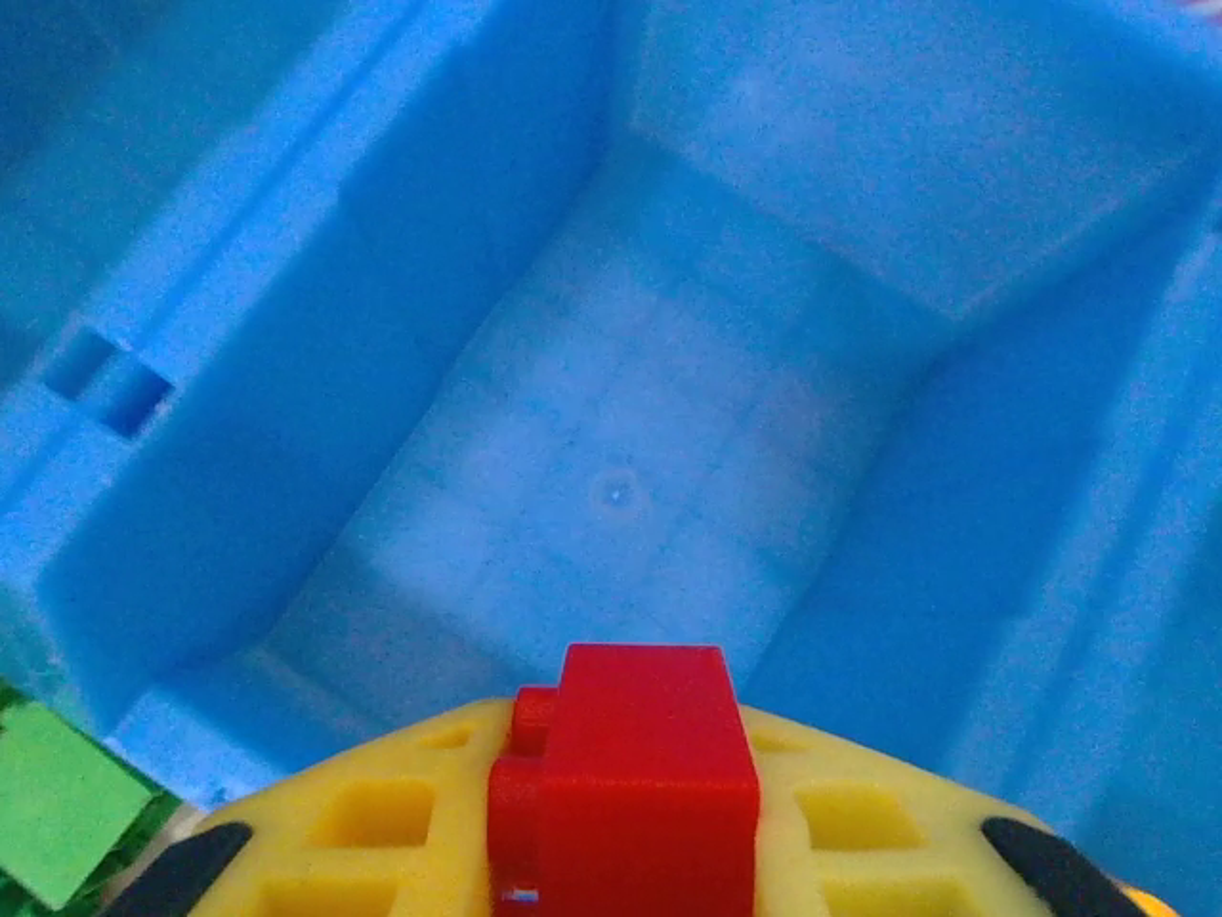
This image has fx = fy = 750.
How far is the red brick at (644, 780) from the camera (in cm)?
6.7
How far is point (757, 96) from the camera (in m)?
0.210
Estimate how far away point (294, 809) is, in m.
0.066
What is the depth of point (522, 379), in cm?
23.1
